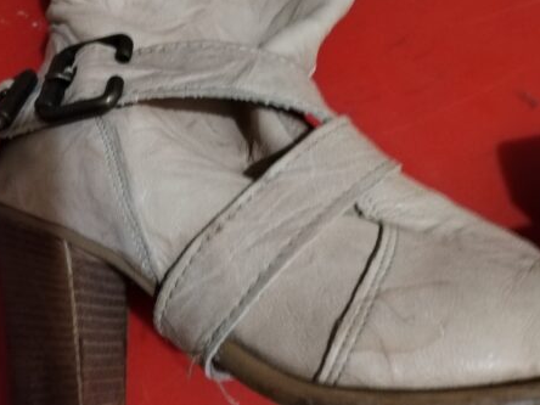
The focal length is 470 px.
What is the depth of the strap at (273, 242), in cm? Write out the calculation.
Edges: (359, 132), (173, 343)
Real size ≈ 11.5 cm
Apparent size = √((359 - 173)² + (343 - 132)²) = 281 px
Depth = focal length × real size / apparent size = 470 × 11.5 / 281 = 19.2 cm
